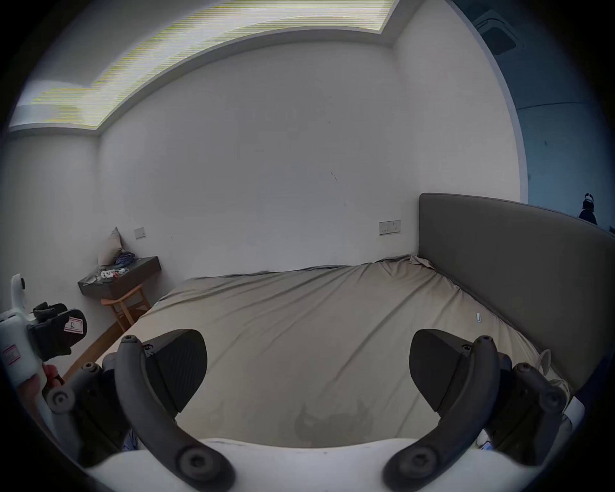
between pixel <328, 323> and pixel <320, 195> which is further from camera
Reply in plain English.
I'd go with pixel <320, 195>.
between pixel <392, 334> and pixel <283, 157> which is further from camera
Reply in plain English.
I'd go with pixel <283, 157>.
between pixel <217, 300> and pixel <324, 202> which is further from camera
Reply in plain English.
I'd go with pixel <324, 202>.
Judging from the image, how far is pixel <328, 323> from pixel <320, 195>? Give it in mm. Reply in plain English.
Looks like 815 millimetres.
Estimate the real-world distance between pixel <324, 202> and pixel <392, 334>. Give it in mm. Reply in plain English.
The distance is about 906 millimetres.
